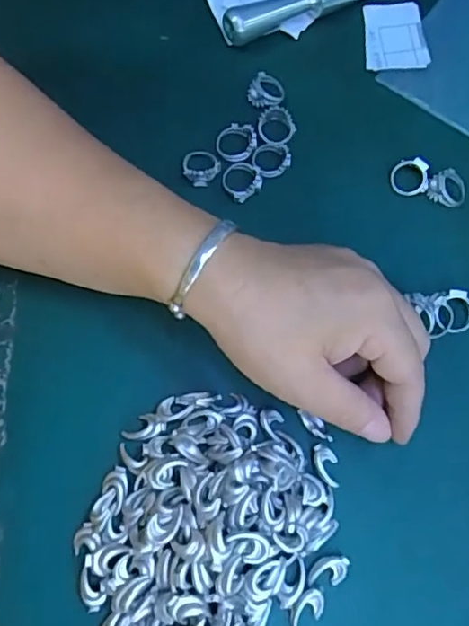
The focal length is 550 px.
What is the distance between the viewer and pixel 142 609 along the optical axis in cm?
24.8

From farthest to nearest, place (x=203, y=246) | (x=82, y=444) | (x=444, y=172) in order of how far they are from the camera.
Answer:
(x=444, y=172)
(x=82, y=444)
(x=203, y=246)

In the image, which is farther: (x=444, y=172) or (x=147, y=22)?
(x=147, y=22)

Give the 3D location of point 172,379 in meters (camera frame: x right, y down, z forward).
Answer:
(-0.031, 0.033, 0.280)

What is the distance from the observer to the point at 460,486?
28.0cm

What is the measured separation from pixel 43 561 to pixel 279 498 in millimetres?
109

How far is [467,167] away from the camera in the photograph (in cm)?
31.8

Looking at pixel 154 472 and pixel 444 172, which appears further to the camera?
pixel 444 172

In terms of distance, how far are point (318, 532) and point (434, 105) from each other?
0.246 metres

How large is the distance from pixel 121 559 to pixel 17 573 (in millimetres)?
47

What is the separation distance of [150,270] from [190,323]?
4.7cm

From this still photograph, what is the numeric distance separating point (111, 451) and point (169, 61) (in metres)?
0.240

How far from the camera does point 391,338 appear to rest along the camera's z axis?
23.4cm

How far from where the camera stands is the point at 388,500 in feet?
0.904

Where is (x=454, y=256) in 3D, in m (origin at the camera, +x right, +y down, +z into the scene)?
(0.124, -0.032, 0.313)

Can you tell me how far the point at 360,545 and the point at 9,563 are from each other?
0.160m

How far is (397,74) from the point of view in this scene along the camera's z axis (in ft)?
1.097

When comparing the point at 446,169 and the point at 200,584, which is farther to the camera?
the point at 446,169

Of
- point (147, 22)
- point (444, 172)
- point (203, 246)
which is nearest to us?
point (203, 246)

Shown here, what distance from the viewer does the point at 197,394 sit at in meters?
0.279

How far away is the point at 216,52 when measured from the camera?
340 millimetres

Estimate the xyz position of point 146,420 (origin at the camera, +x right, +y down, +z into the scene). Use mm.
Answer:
(-43, 52, 275)

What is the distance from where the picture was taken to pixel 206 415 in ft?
0.901
